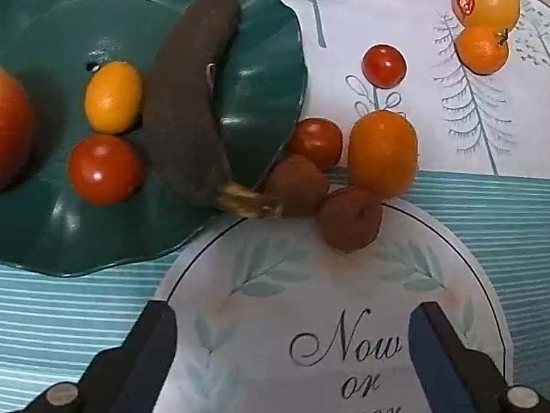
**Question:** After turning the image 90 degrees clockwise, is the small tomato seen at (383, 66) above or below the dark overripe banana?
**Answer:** Below

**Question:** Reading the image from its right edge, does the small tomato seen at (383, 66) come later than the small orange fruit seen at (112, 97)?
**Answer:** No

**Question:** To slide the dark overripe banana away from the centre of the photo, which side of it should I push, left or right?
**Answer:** Right

